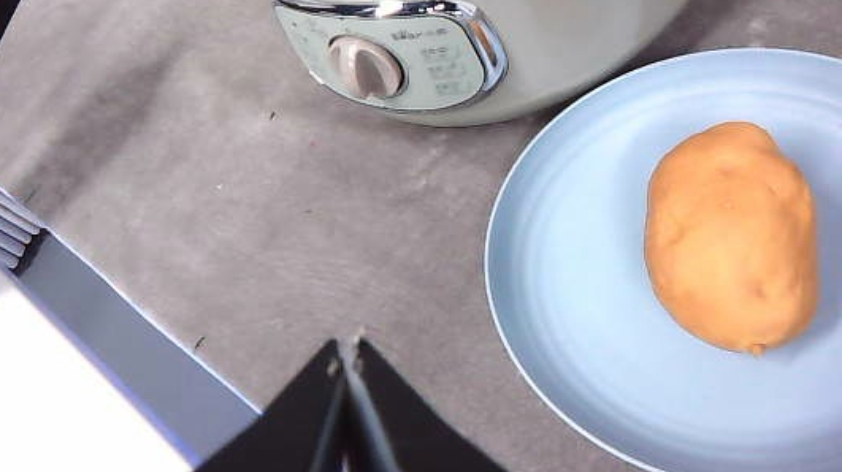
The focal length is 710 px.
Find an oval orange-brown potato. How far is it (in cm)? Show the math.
Location: (731, 225)
Edge pixels: (731, 122), (731, 349)
Size in the image = 349 - 122 = 227 px
Actual size ~ 9.0 cm
Depth = focal length * actual size / size in the image = 710 * 9.0 / 227 = 28.1 cm
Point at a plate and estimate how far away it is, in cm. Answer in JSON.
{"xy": [695, 412], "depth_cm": 29.3}
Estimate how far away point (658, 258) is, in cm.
28.5
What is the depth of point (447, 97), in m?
0.35
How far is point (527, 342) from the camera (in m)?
0.33
